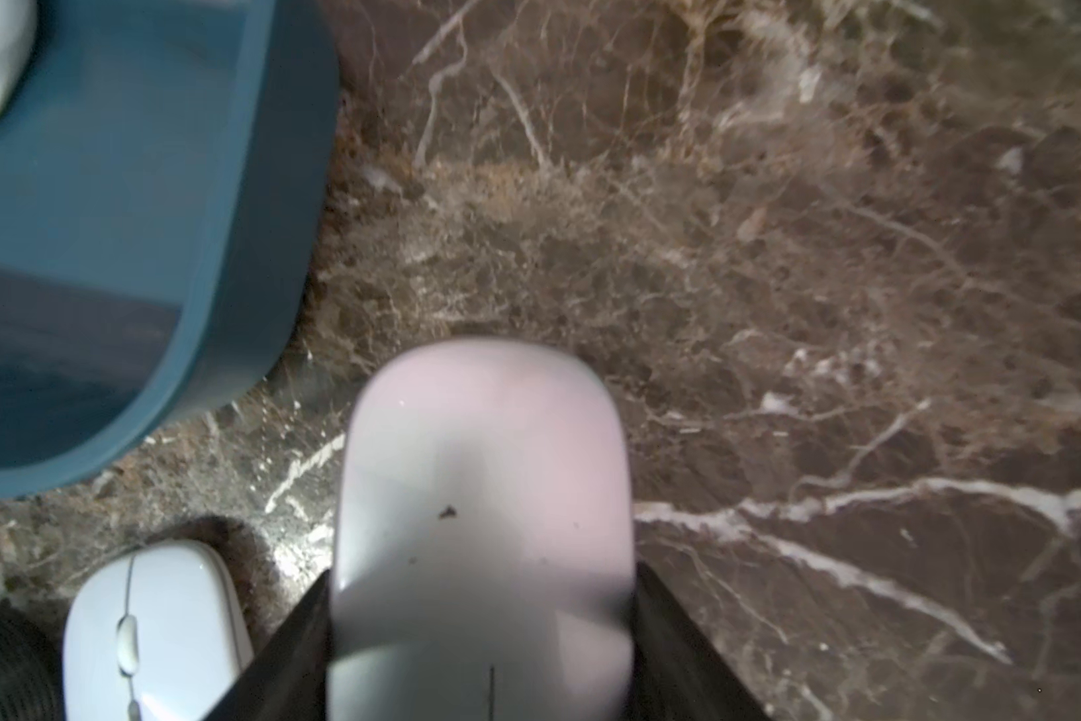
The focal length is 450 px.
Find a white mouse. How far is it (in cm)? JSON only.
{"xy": [157, 649], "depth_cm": 13.5}
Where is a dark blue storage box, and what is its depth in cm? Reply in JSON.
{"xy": [78, 254], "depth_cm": 16.3}
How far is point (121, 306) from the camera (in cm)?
16.1
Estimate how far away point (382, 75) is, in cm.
15.9
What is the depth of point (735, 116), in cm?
15.1
